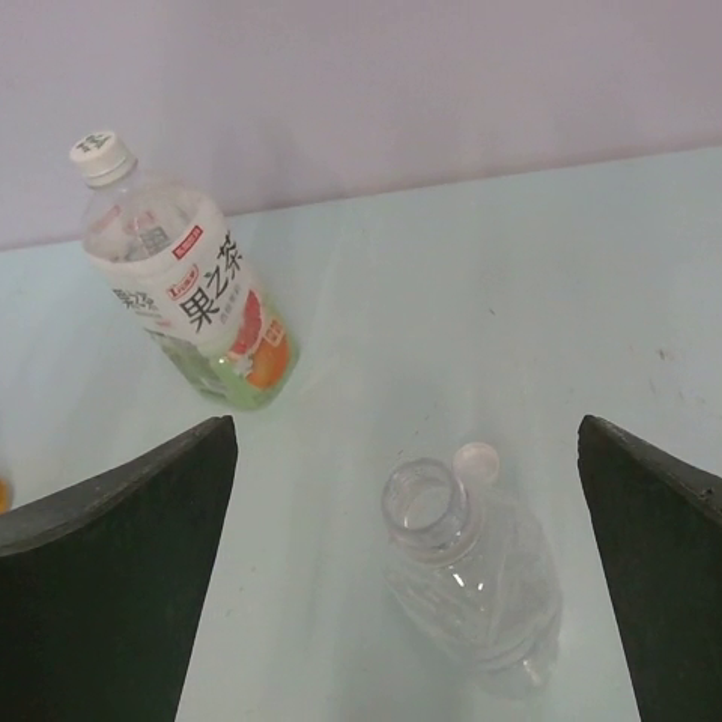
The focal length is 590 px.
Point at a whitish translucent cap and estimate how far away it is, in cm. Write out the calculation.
Position in the image: (104, 158)
Edges: (87, 136), (116, 178)
Size in the image = √((116 − 87)² + (178 − 136)²) = 51 px
Real size ≈ 3.0 cm
Depth = focal length × real size ÷ size in the image = 590 × 3.0 ÷ 51 = 34.7 cm
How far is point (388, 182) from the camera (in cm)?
61.0
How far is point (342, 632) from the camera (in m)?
0.366
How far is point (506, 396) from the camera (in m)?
0.441
